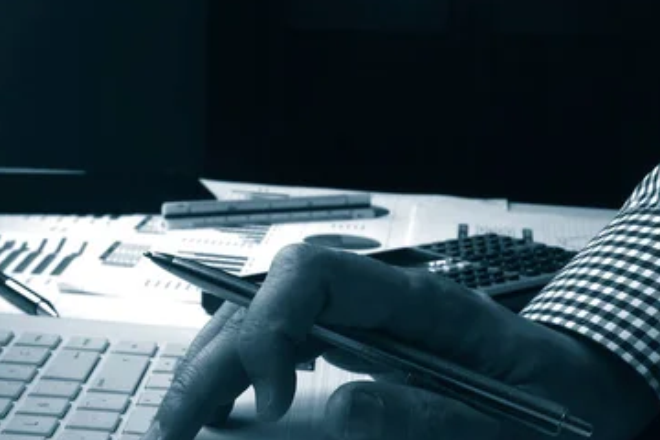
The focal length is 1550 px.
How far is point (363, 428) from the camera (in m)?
0.445
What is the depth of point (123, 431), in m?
0.474
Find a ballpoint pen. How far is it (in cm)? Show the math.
Position in the image: (398, 356)
Edges: (149, 253), (589, 433)
Size in the image = √((589 - 149)² + (433 - 253)²) = 475 px
True size ≈ 13.7 cm
Depth = focal length × true size / size in the image = 1550 × 13.7 / 475 = 44.7 cm
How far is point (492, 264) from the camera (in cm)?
64.9
